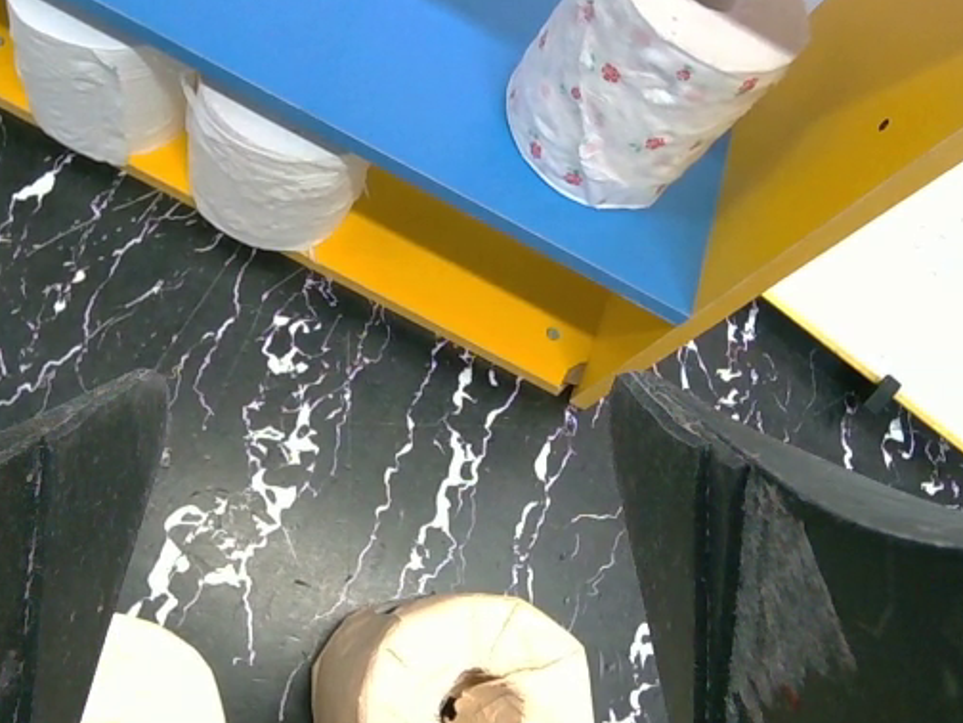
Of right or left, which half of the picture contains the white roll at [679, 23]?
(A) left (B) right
B
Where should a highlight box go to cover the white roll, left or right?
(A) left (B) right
B
